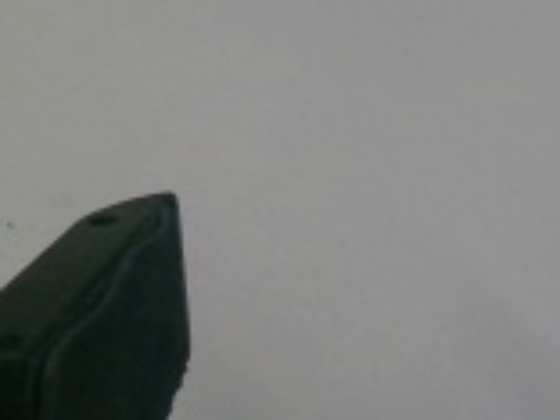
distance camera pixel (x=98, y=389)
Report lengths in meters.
0.075 meters

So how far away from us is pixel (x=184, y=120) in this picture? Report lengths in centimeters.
22.1 centimeters

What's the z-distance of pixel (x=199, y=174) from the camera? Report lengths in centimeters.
20.7 centimeters

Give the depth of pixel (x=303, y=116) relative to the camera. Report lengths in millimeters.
227 millimeters

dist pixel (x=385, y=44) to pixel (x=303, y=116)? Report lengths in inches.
2.0 inches

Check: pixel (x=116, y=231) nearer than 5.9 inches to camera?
Yes

